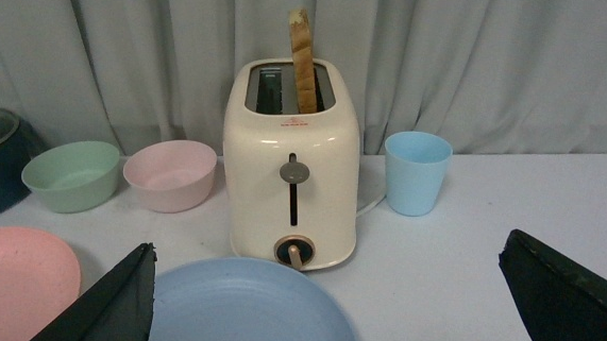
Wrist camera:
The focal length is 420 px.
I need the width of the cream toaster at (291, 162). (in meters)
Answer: 0.12 meters
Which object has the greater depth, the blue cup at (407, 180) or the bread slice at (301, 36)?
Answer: the blue cup
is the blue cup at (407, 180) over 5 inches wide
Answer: nope
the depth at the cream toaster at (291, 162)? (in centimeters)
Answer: 35 centimeters
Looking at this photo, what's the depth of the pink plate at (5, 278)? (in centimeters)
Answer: 43 centimeters
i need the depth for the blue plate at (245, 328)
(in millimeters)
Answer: 374 millimeters
